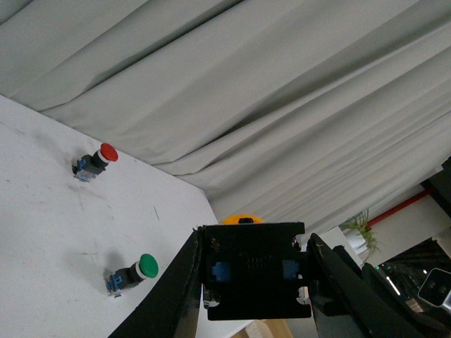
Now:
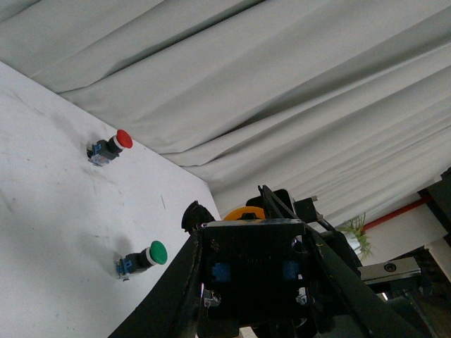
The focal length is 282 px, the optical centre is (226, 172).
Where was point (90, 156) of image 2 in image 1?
[75, 172]
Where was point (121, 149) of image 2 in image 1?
[107, 163]
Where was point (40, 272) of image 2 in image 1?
[22, 296]
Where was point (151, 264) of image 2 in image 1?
[141, 278]
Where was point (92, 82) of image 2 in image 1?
[73, 97]
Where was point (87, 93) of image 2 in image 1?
[69, 108]
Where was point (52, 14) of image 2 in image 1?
[22, 31]
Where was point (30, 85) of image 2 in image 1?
[9, 105]
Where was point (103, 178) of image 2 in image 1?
[90, 193]
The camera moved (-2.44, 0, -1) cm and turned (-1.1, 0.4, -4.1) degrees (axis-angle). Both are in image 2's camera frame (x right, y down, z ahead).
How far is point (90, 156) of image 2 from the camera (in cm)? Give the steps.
Same point in image 1: (75, 172)
Lens distortion: small
With the camera's turn undone = (75, 172) rotated by (1.1, -0.4, 4.1) degrees = (73, 156)
Disparity in x = 73 - 90 = -17 px
Pixels from centre = 73 - 226 = -153 px
Depth = (focal length × move right - pixels from centre × move ahead) / disparity = (282 × (-2.44) - (-153) × (-1)) / (-17) = (-688.08 - 153) / (-17) = -841.08 / (-17) = 49.5 cm
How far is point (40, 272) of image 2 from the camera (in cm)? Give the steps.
Same point in image 1: (22, 296)
Lens distortion: small
With the camera's turn undone = (22, 296) rotated by (1.1, -0.4, 4.1) degrees = (12, 275)
Disparity in x = 12 - 40 = -28 px
Pixels from centre = 12 - 226 = -214 px
Depth = (focal length × move right - pixels from centre × move ahead) / disparity = (282 × (-2.44) - (-214) × (-1)) / (-28) = (-688.08 - 214) / (-28) = -902.08 / (-28) = 32.2 cm
